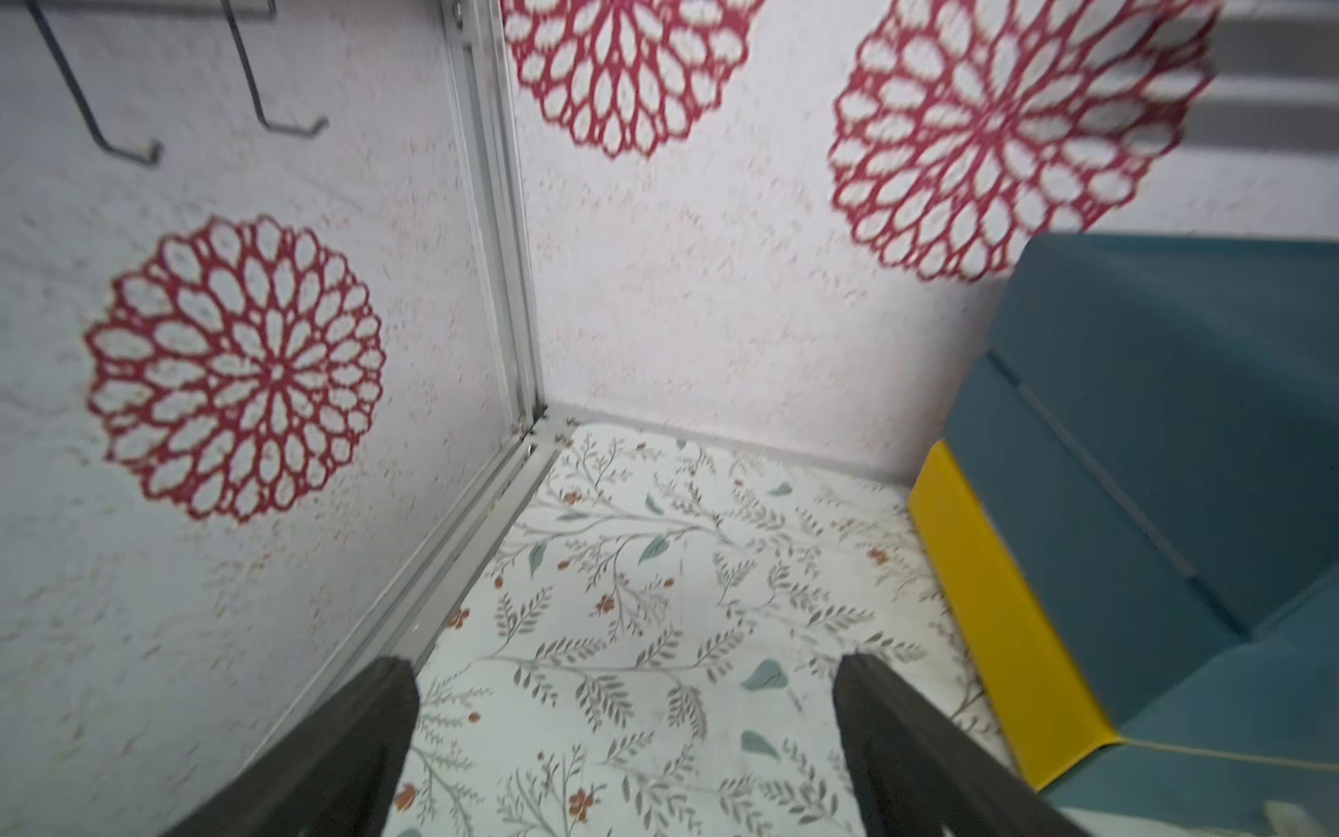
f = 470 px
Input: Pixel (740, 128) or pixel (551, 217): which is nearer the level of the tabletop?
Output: Pixel (551, 217).
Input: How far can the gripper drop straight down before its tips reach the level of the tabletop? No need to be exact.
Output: 204 millimeters.
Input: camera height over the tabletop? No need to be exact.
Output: 300 millimeters.
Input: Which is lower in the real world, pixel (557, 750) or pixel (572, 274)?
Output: Pixel (557, 750).
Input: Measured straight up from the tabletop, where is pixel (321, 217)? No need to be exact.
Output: 233 millimeters.
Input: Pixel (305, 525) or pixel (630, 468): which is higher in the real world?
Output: Pixel (305, 525).
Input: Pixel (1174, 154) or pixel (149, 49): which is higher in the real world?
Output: Pixel (149, 49).
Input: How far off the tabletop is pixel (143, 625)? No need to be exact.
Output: 86 millimeters.
